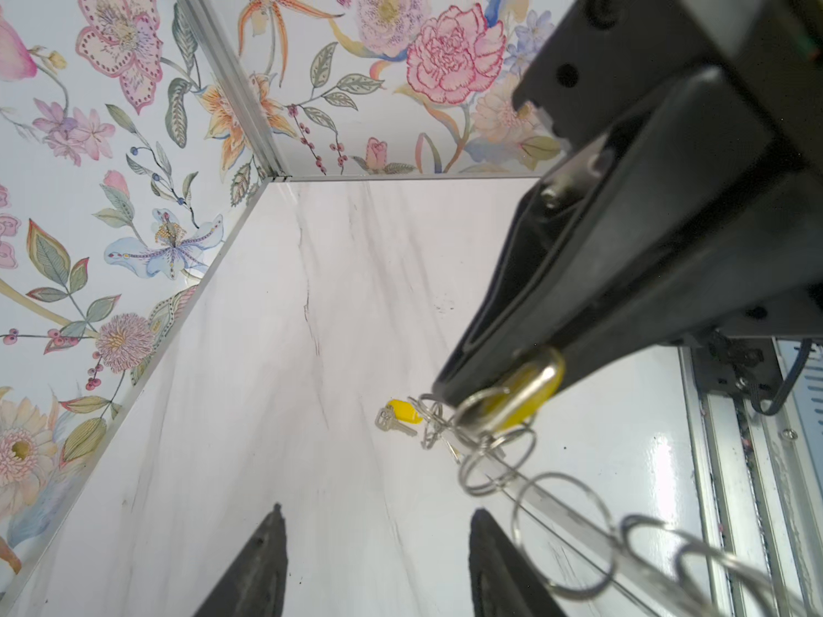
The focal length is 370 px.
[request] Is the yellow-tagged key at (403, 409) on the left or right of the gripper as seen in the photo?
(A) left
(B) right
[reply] (B) right
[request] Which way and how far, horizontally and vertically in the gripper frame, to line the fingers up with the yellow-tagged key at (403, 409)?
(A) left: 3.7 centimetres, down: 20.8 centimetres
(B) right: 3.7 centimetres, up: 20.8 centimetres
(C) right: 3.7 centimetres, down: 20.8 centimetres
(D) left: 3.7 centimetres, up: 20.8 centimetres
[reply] (C) right: 3.7 centimetres, down: 20.8 centimetres
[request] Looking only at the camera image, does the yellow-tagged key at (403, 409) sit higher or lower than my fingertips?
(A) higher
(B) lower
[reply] (A) higher
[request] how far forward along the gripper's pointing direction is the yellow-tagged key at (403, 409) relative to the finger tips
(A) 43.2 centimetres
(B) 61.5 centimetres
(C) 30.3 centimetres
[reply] (C) 30.3 centimetres
